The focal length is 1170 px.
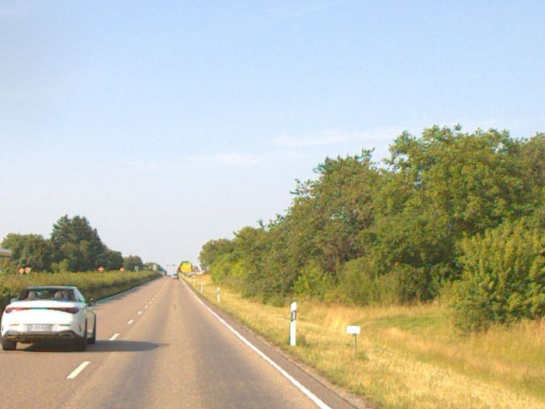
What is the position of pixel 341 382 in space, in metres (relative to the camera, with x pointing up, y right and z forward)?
(-2.65, 1.07, 18.21)

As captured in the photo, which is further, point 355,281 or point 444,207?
point 444,207

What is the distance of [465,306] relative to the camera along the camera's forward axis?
40368mm

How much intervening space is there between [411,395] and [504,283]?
2578cm

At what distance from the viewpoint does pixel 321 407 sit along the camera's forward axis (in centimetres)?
1447

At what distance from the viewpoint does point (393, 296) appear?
2511 inches

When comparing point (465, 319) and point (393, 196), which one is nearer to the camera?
point (465, 319)

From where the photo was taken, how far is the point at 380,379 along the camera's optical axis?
18.5 m

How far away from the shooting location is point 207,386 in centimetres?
1730

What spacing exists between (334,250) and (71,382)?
59.7 metres

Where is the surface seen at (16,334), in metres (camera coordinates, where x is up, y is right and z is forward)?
(-2.53, -5.22, 23.50)

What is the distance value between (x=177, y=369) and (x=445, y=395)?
5.73 m

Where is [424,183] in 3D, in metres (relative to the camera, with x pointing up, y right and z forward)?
(1.12, 8.99, 69.98)

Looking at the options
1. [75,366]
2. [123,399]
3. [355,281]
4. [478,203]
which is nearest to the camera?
[123,399]

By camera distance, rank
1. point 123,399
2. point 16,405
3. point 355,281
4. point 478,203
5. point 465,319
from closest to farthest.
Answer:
point 16,405 < point 123,399 < point 465,319 < point 355,281 < point 478,203

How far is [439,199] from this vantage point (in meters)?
69.8

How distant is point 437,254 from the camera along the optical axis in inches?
2739

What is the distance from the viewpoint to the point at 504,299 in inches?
1632

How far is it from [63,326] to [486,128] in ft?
179

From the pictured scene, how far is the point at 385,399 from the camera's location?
15.0 metres

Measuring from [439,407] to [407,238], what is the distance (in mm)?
53813

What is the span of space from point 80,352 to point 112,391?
28.0 feet
